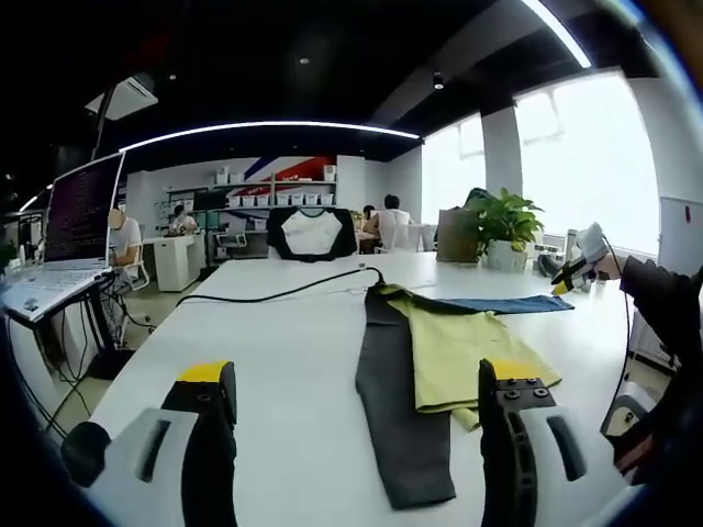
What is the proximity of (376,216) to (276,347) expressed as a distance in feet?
9.579

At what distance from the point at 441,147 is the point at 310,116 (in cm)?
242.7

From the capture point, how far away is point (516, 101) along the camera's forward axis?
1.874 m

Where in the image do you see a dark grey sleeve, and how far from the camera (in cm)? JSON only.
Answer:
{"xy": [402, 428], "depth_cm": 17.2}

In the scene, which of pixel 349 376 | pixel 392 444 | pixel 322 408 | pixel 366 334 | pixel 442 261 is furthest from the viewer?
pixel 442 261

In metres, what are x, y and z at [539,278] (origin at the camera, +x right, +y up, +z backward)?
(0.737, -0.070, -0.728)

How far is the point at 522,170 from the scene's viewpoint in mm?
2082

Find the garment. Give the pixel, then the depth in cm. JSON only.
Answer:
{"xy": [449, 350], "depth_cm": 29.5}

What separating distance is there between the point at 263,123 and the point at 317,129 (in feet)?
4.537

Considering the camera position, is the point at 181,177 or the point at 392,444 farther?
the point at 181,177

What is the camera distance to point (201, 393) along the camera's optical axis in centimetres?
6.5

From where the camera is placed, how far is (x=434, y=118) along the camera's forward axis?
10.697ft

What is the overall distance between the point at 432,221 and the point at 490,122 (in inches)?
83.65

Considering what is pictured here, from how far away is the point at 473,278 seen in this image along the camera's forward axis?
74.5 centimetres

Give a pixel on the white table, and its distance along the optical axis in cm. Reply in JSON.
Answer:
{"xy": [275, 363], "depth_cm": 27.5}

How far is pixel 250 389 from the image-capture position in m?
0.218

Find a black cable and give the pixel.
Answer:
[286,293]

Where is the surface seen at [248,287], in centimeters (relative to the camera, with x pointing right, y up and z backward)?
(-31.8, -7.5, -61.4)

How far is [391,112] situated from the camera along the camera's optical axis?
3217 millimetres

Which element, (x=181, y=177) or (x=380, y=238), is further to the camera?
(x=181, y=177)

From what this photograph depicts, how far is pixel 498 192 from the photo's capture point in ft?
8.240
